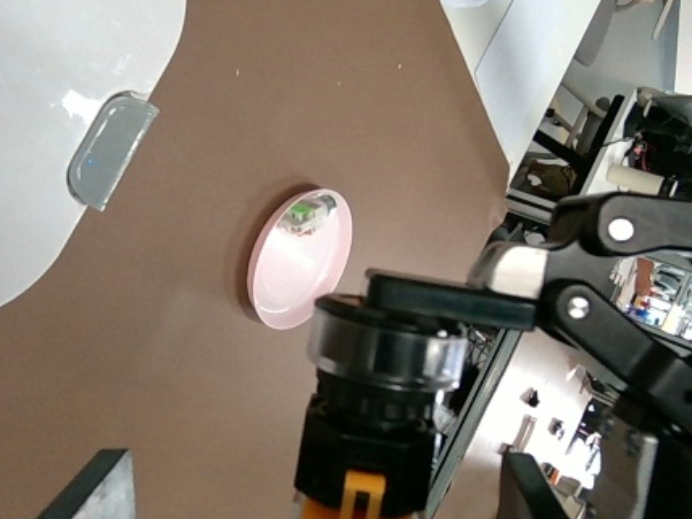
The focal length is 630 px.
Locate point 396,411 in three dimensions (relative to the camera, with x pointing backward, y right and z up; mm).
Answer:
(-135, 11, -33)

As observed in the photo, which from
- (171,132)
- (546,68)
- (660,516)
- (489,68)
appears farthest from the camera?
(546,68)

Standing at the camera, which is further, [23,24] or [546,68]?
[546,68]

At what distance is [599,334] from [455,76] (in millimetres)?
846

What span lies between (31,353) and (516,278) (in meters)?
0.466

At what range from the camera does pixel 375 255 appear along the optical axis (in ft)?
3.069

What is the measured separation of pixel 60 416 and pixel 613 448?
0.514m

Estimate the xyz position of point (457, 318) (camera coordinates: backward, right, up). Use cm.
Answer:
(-15.2, 2.7, -1.4)

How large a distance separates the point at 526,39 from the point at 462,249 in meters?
0.405

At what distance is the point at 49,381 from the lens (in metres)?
0.537

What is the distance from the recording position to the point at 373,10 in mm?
719

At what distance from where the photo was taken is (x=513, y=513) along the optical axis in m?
0.138

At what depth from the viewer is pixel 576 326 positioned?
161 millimetres

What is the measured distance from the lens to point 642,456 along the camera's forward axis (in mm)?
162

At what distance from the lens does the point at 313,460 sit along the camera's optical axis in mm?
136

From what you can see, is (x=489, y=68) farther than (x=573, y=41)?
No

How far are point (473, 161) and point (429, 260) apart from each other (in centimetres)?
19.4

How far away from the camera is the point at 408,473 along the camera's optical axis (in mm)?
134

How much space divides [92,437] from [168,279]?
16.8 centimetres

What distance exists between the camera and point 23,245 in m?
0.309

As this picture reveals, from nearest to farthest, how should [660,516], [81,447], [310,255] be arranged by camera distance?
[660,516] < [81,447] < [310,255]

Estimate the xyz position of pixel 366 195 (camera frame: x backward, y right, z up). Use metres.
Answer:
(-0.858, 0.029, 0.088)

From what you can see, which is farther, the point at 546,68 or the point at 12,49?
the point at 546,68
